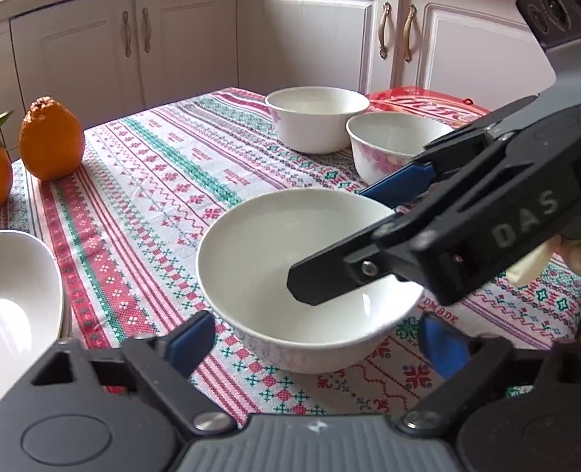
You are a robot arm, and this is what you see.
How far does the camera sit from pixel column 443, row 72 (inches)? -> 28.2 in
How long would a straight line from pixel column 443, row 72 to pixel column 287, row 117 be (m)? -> 0.581 m
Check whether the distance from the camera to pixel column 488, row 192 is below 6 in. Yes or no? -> Yes
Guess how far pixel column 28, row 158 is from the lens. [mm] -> 311 mm
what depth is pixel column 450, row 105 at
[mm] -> 584 mm
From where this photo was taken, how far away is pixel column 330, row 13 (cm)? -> 83.7 cm
